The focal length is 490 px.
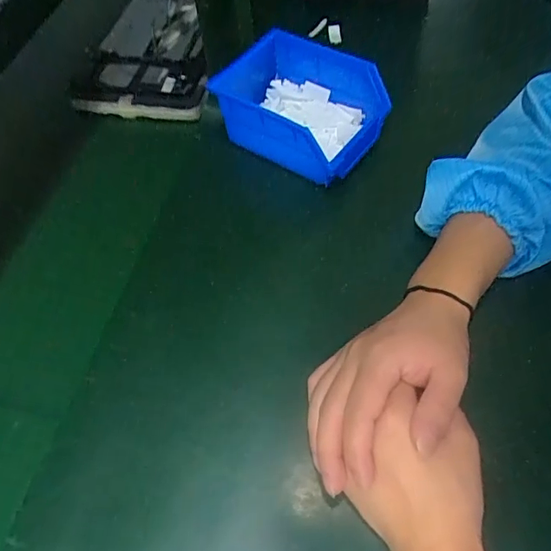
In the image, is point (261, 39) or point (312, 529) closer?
point (312, 529)

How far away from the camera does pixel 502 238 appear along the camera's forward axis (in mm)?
358

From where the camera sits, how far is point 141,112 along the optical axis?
53.1cm

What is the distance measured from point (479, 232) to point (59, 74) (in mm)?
446

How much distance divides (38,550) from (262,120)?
362 millimetres

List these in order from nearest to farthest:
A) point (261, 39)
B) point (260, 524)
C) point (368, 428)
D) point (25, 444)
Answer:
point (368, 428)
point (260, 524)
point (25, 444)
point (261, 39)

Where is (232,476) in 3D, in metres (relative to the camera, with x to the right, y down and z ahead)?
(-0.030, 0.137, 0.334)

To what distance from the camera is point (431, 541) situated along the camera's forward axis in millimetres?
269

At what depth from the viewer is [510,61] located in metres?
0.57

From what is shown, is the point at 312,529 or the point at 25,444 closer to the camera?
the point at 312,529

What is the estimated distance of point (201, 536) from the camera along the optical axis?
0.31 meters

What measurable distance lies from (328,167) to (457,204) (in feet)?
0.38

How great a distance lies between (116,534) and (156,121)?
41.0 centimetres

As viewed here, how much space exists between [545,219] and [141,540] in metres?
0.35

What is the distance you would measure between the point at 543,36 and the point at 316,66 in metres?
0.30

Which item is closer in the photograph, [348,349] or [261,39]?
[348,349]

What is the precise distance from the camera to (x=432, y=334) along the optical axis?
0.32 metres

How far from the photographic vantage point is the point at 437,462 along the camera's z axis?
27.9 cm

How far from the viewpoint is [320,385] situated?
1.102 ft

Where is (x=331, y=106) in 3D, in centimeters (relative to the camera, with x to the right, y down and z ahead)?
(5.5, -16.6, 48.1)

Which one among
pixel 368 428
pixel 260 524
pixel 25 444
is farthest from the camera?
pixel 25 444

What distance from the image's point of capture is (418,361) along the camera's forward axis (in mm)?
301

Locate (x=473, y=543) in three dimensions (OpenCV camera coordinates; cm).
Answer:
(10.7, 14.5, 26.4)
